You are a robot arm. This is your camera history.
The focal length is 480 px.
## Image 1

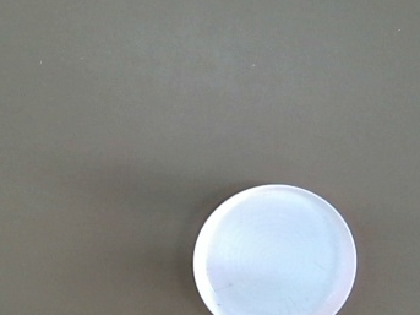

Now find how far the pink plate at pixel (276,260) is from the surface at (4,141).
13.8 inches.
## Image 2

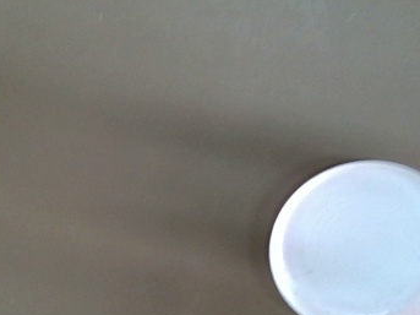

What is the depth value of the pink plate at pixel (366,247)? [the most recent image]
19.1 inches.
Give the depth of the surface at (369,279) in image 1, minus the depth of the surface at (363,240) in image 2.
2.9 inches.
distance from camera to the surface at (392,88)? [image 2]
18.1 inches.
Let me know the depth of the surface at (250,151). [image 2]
19.2 inches.
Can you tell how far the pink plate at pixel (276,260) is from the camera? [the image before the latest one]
21.7 inches.
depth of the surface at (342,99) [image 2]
18.4 inches.
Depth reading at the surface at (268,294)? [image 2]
20.2 inches.
